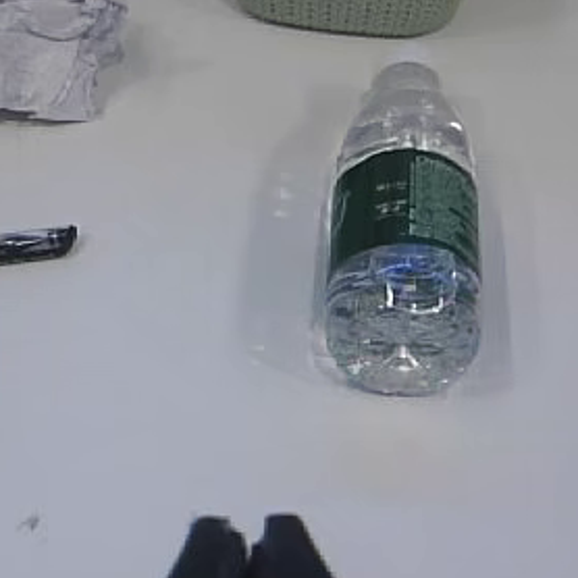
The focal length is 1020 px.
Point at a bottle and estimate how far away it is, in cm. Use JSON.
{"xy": [402, 258], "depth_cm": 37.7}
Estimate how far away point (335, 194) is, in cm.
42.5
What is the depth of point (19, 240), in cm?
44.4
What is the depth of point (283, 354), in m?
0.419
